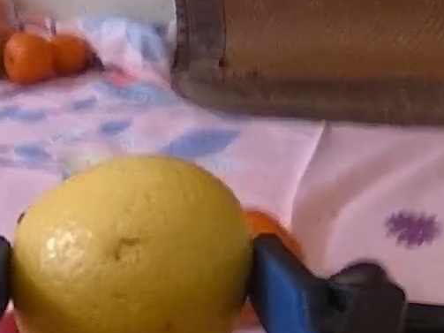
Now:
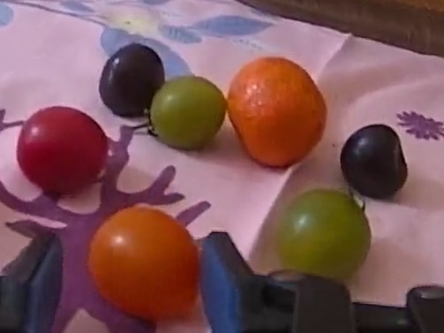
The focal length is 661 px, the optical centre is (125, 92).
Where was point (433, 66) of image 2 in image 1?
[419, 145]
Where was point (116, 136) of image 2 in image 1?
hidden
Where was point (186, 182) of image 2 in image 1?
out of view
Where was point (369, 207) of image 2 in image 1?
out of view
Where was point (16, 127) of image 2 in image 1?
out of view
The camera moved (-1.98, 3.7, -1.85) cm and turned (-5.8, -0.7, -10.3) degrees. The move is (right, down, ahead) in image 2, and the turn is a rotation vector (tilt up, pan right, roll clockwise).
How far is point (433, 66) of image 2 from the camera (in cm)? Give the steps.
Same point in image 1: (419, 145)
Lens distortion: too large to triangulate
Depth ≈ 33.5 cm
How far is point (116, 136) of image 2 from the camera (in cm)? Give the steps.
Same point in image 1: hidden, so can't triangulate
Depth ≈ 25.4 cm
